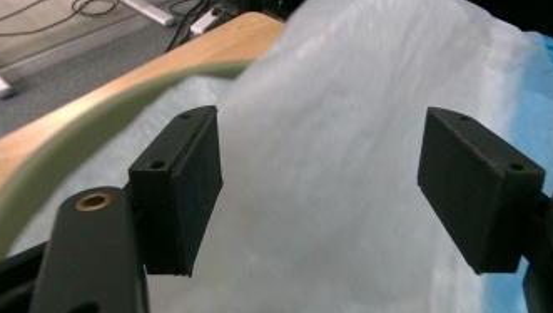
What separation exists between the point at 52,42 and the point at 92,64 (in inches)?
10.95

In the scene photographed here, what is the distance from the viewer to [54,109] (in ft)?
4.612

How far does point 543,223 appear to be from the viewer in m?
0.065

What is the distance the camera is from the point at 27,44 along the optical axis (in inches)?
66.15

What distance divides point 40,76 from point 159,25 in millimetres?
571

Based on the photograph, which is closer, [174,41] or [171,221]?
[171,221]

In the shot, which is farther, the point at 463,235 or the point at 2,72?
the point at 2,72

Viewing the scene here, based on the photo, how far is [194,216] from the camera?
90 mm

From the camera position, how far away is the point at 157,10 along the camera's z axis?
186.0 centimetres

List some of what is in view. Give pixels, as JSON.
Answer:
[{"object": "bag", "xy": [365, 76]}]

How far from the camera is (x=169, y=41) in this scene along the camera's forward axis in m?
1.730

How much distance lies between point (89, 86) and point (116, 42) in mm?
321

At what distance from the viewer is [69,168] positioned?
174 mm

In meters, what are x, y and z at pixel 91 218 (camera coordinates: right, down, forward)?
(-0.034, 0.011, 0.070)

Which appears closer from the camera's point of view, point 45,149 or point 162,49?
point 45,149

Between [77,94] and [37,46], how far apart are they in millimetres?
430

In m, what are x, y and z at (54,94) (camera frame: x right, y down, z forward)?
(-0.866, -0.243, 1.464)

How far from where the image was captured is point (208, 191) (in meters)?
0.101
